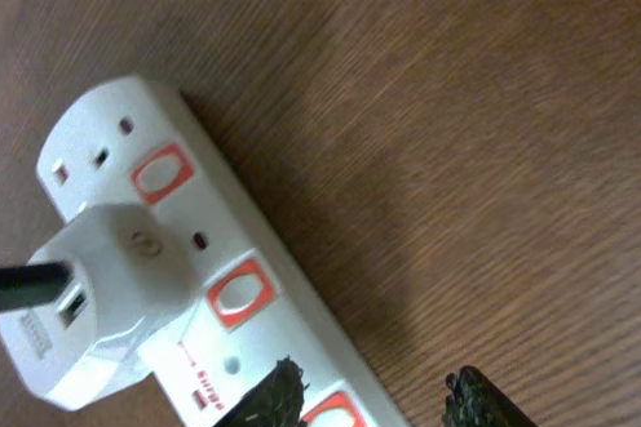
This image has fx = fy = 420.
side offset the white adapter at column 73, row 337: Left: 9.3 centimetres
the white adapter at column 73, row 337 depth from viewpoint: 12.5 centimetres
